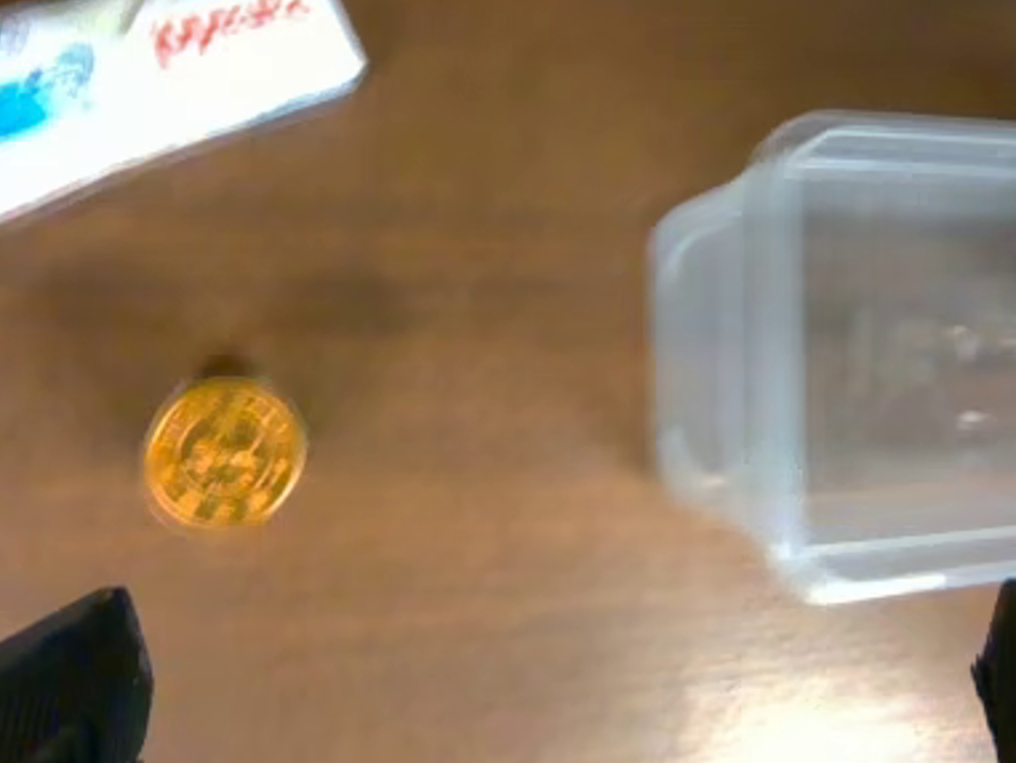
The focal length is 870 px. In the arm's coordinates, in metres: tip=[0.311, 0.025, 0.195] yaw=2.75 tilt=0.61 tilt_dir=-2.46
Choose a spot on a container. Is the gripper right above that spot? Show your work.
Container: pixel (900, 425)
Spot straight below the gripper: (372, 464)
Error right in the image ≈ 0.215 m
Error up in the image ≈ 0.013 m
Image right, in the arm's axes = (cos(yaw), sin(yaw)) = (cos(2.75), sin(2.75)) = (-0.924, 0.382)
Image up, in the arm's axes = (-sin(yaw), cos(yaw)) = (-0.382, -0.924)
Move = error right × image right + error up × image up = 0.215 × (-0.924, 0.382) + 0.013 × (-0.382, -0.924) = (-0.204, 0.070) m
New position = tip + move = (0.311, 0.025) + (-0.204, 0.070) = (0.107, 0.095) m
Length of the move = √((-0.204)² + 0.070²) = 0.216 m
Lined up (within 0.02 m)? 0.216 ≥ 0.02, so no
